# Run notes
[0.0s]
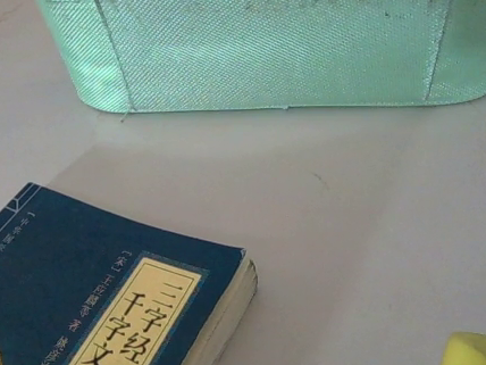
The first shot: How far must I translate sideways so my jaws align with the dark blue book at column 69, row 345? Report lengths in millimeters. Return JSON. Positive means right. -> {"right_mm": -54}
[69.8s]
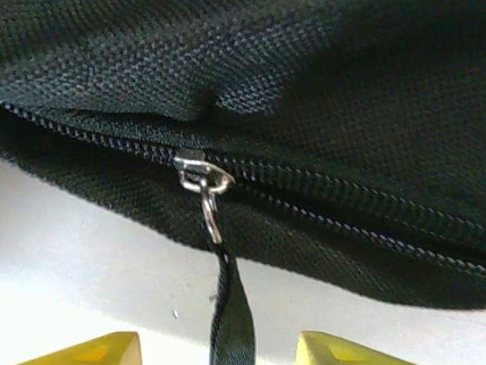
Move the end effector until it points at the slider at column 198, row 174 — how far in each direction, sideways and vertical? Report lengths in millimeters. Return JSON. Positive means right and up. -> {"right_mm": -5, "up_mm": 29}
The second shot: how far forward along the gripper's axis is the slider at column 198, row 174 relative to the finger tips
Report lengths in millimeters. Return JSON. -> {"estimate_mm": 28}
